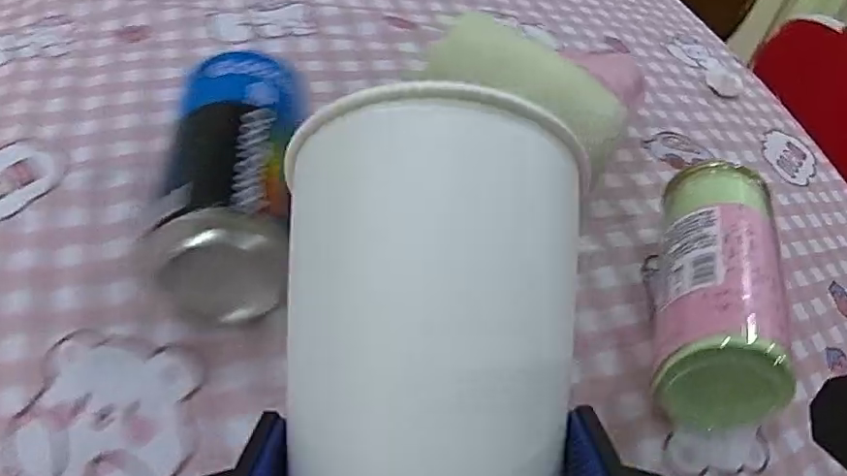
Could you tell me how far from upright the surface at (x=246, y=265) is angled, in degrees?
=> 4°.
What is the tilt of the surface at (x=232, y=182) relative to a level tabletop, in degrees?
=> 3°.
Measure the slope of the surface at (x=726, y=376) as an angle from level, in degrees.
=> 87°.
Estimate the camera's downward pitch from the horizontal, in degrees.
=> 46°.
